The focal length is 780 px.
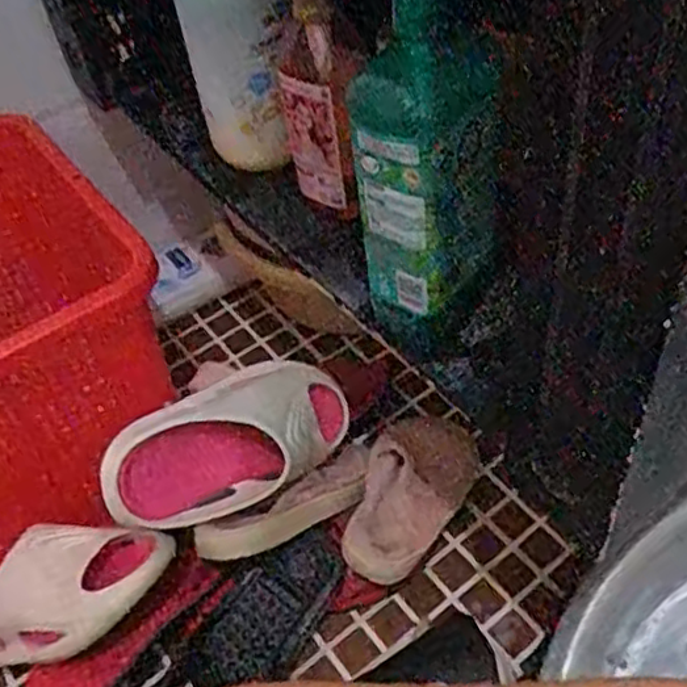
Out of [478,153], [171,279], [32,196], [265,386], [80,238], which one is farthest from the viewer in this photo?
[171,279]

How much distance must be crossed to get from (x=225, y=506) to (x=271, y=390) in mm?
120

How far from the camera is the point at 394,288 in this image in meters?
0.534

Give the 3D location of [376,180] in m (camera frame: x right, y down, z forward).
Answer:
(0.020, -0.100, 0.470)

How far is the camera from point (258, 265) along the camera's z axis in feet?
3.497

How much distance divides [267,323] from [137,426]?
397 mm

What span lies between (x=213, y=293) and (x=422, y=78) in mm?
713

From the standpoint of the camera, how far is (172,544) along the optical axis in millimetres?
719

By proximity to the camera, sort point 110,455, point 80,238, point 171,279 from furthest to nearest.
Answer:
point 171,279, point 110,455, point 80,238

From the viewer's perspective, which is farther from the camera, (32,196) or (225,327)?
(225,327)

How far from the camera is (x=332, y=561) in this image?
0.772 metres

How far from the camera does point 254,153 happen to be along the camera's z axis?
0.727 meters

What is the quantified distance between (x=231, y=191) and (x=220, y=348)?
390 mm

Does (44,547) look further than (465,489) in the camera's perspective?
No

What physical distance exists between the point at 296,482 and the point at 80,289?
0.291m

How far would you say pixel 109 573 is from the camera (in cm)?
69.3

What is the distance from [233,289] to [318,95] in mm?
540

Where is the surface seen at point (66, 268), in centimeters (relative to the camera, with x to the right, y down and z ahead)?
(-22.3, -6.1, 63.7)

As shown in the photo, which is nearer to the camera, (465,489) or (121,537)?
(121,537)

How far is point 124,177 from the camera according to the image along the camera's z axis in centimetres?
86.4

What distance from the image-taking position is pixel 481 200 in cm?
51.1

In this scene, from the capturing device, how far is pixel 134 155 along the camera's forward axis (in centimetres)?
82.3

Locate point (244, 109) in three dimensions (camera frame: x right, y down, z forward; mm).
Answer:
(-88, -209, 690)
